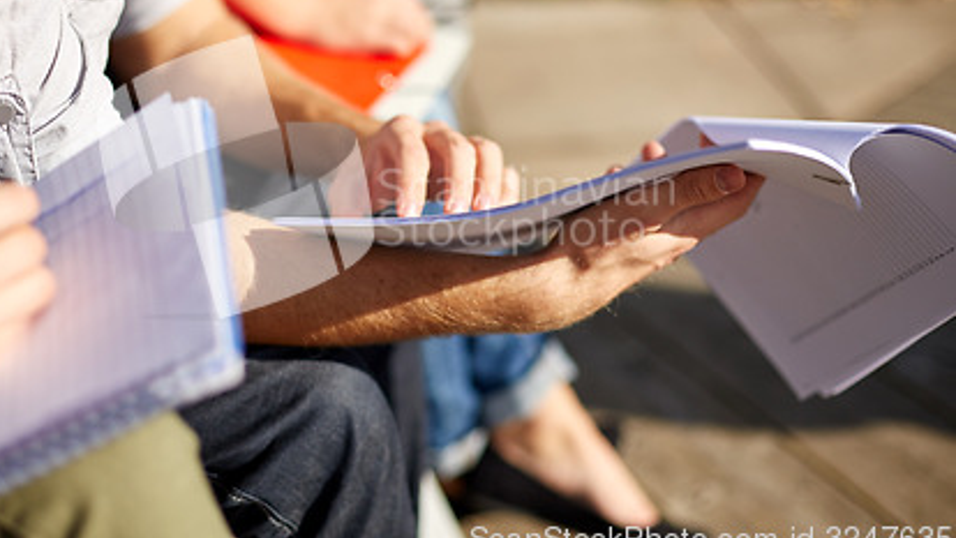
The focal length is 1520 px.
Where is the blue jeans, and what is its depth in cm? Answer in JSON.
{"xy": [483, 389], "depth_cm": 129.8}
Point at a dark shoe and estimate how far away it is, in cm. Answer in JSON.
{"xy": [564, 511], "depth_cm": 129.3}
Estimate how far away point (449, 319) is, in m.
1.022
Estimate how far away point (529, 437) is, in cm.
129.9
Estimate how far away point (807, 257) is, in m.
1.076
